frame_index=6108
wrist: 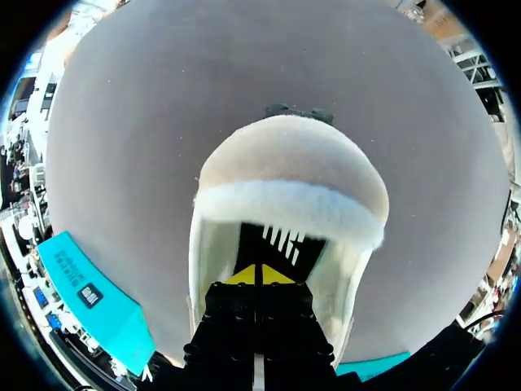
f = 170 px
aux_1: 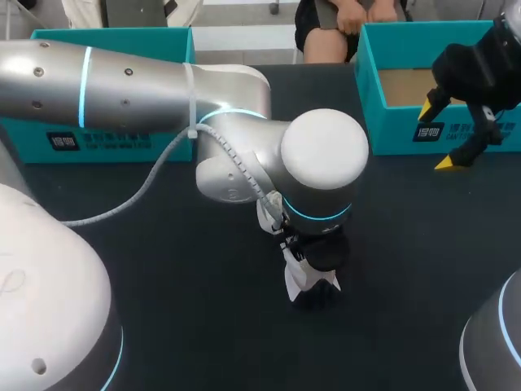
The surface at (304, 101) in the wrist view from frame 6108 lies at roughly twelve centimetres from the camera.
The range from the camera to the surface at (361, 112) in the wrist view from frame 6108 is twelve centimetres.
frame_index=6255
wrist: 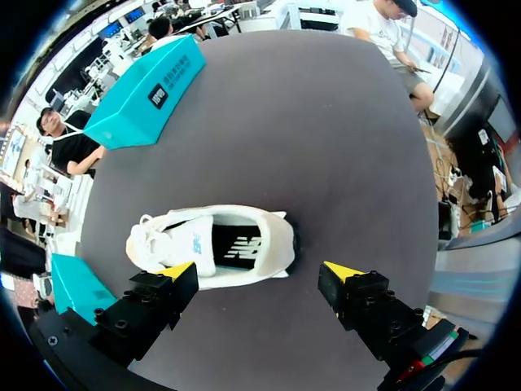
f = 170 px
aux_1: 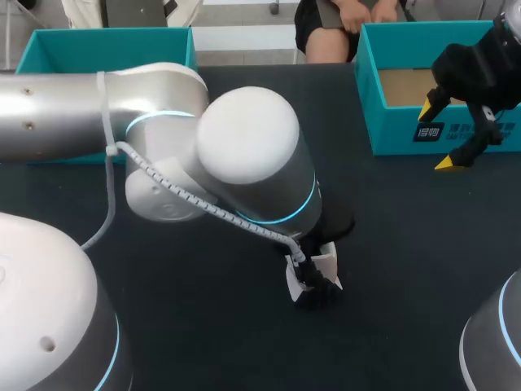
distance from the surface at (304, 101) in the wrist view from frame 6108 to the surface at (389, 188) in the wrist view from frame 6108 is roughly eleven centimetres
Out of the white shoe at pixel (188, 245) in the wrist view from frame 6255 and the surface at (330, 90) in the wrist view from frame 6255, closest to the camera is the white shoe at pixel (188, 245) in the wrist view from frame 6255.
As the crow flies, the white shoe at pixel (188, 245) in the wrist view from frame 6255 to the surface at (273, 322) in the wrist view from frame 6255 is seventeen centimetres.
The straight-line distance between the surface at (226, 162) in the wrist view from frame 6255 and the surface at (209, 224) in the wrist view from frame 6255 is fifteen centimetres.
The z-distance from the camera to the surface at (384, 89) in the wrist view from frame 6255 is twenty-nine centimetres.
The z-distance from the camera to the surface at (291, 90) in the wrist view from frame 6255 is thirty-three centimetres.
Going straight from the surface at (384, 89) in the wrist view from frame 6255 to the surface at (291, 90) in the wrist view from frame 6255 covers twenty-six centimetres.
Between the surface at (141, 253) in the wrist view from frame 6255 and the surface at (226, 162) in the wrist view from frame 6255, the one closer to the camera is the surface at (141, 253) in the wrist view from frame 6255.
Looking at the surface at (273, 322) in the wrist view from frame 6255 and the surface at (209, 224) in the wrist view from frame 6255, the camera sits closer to the surface at (209, 224) in the wrist view from frame 6255.
